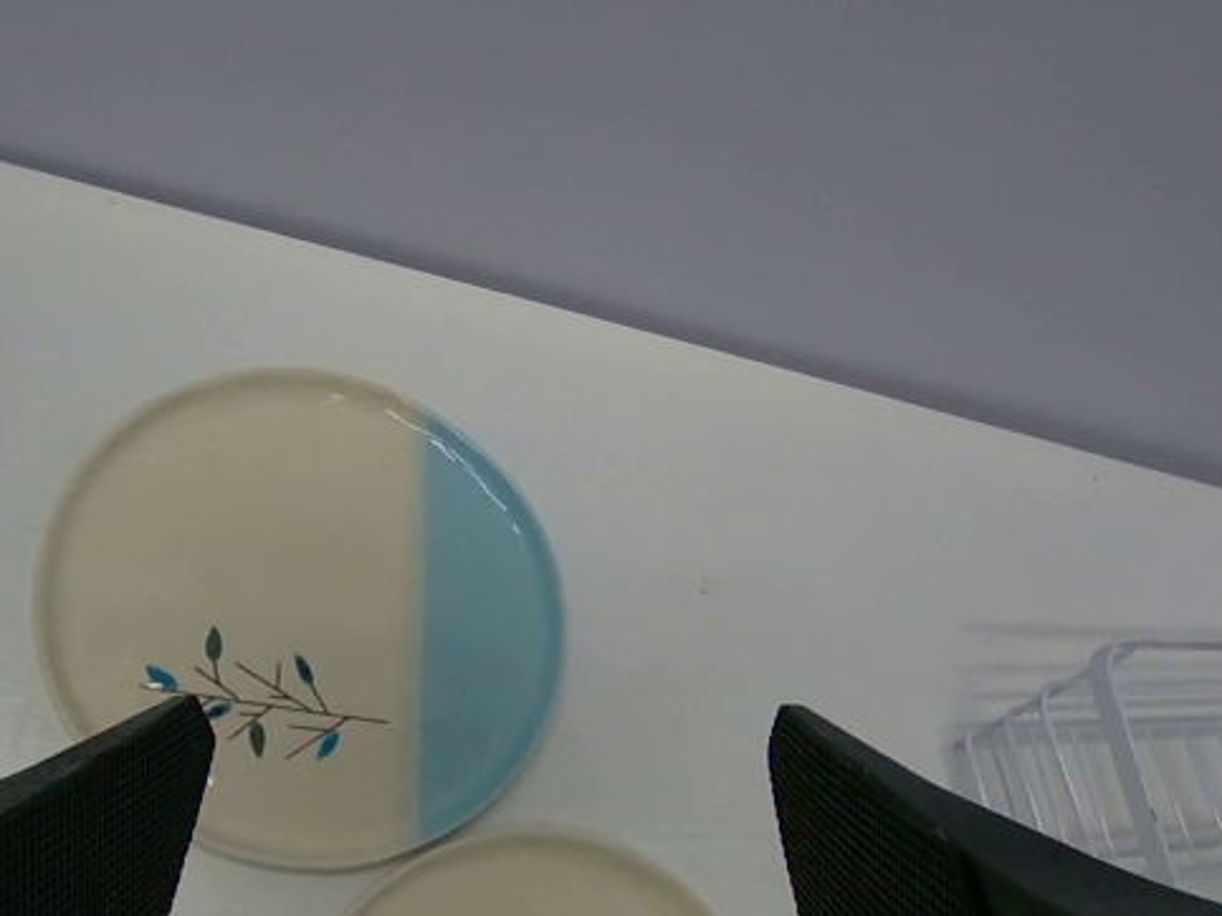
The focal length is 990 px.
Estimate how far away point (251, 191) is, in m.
0.439
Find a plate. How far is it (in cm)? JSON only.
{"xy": [287, 550], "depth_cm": 40.3}
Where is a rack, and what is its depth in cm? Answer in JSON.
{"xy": [1175, 760], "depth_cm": 55.7}
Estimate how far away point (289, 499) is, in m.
0.411
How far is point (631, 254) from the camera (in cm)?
48.1
